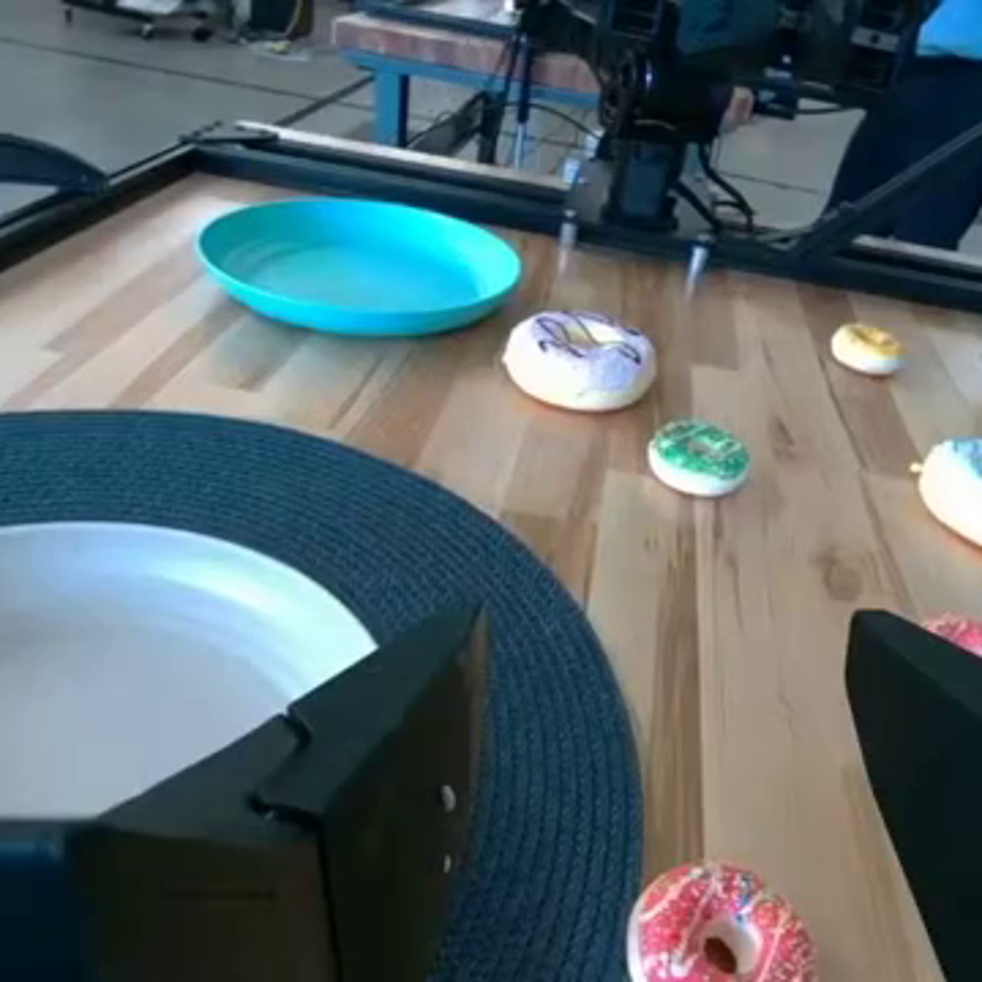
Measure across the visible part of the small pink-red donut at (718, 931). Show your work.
Real span ≈ 4.6 cm
Opposite edges: (631, 921), (800, 921)
Apparent span = 800 − 631 = 169 px
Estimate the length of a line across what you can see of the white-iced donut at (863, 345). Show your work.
Real span ≈ 5.0 cm
Opposite edges: (832, 337), (902, 360)
Apparent span = √((902 − 832)² + (360 − 337)²) = 74 px
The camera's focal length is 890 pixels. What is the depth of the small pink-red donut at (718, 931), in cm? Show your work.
Distance = focal length × real span ÷ apparent span = 890 × 4.6 ÷ 169 = 24.2 cm
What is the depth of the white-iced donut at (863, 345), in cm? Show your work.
Distance = focal length × real span ÷ apparent span = 890 × 5.0 ÷ 74 = 60.1 cm
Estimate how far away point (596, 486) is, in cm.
43.1
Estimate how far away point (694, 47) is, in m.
0.508
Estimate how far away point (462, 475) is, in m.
0.419
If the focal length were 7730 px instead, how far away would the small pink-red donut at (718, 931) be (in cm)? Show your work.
Distance = focal length × real span ÷ apparent span = 7730 × 4.6 ÷ 169 = 210.4 cm
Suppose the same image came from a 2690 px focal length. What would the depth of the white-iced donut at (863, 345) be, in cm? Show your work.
Distance = focal length × real span ÷ apparent span = 2690 × 5.0 ÷ 74 = 181.8 cm
